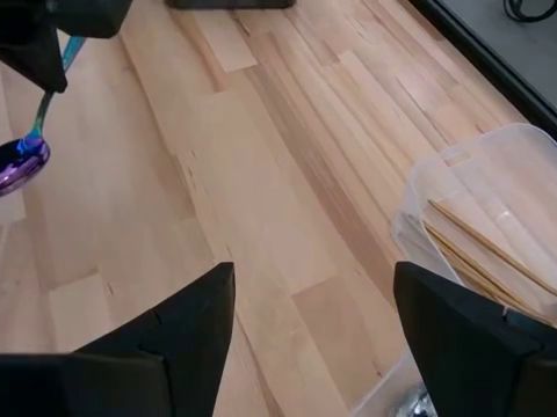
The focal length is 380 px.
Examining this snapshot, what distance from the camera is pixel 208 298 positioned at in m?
0.08

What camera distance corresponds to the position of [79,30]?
210 millimetres

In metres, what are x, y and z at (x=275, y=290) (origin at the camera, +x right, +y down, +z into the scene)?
(-0.002, 0.069, 0.317)

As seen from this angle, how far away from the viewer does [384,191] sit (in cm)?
37.1

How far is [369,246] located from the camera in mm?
341

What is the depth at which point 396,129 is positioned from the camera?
16.20 inches

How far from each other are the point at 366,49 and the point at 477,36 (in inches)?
5.65

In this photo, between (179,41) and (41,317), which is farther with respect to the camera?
(179,41)

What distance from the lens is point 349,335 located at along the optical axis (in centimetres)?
30.2

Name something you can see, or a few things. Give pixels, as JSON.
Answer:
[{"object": "clear container", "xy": [520, 187]}]

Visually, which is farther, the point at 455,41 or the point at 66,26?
the point at 455,41

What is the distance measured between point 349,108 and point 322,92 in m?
0.04

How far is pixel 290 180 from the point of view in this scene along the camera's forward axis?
37.1cm

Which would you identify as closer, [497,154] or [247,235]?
[247,235]

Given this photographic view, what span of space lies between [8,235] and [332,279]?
0.28m

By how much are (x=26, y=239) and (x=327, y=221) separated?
0.870 feet

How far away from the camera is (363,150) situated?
15.56 inches

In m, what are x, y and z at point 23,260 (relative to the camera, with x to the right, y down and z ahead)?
(-0.213, 0.043, 0.318)
